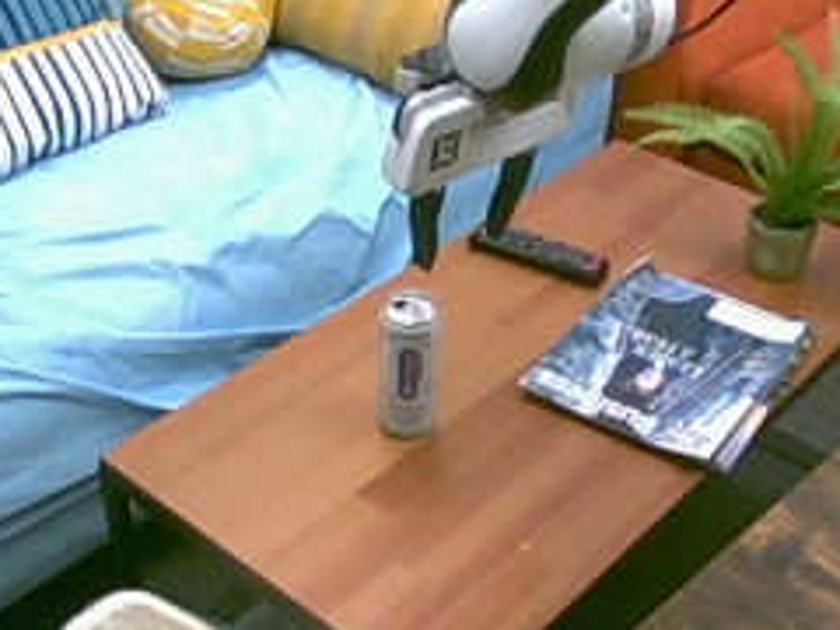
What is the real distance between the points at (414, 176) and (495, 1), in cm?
20.6
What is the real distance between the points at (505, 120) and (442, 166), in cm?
7.2
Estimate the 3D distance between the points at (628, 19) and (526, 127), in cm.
20.9
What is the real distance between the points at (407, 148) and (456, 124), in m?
0.046
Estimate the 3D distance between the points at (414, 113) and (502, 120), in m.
0.098
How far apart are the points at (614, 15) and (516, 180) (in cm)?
27.1
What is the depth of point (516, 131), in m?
1.150
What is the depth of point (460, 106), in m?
1.080
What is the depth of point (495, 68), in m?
0.926
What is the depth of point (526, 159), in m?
1.197
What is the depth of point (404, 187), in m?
1.090
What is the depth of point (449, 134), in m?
1.094
